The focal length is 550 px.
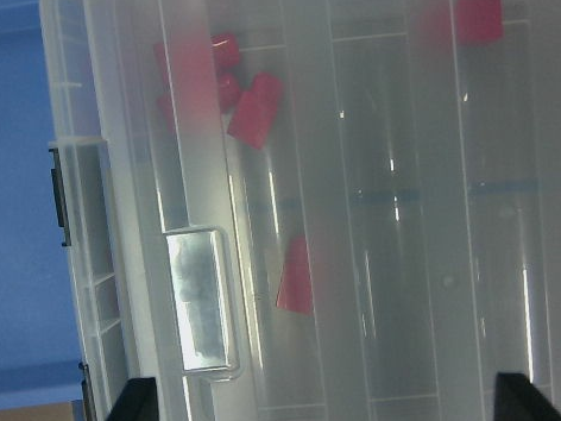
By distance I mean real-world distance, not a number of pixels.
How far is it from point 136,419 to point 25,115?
0.391 m

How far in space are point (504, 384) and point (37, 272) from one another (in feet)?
1.391

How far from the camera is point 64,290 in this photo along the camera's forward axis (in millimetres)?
474

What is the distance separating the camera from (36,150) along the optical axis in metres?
0.456

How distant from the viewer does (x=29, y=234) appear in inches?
18.40

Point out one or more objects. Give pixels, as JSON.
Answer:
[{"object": "red blocks", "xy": [257, 108]}]

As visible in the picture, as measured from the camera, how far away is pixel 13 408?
48.9 centimetres

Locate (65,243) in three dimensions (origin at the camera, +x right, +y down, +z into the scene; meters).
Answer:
(-0.111, 0.017, 0.286)

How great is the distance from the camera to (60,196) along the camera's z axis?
282 mm

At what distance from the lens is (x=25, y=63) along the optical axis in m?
0.445

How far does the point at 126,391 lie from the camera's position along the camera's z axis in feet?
0.452

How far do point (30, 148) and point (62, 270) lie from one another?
106 millimetres

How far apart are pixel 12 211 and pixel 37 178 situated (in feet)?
0.117

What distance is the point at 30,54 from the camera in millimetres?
443

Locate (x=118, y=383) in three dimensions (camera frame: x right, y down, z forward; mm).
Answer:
(-89, 95, 306)
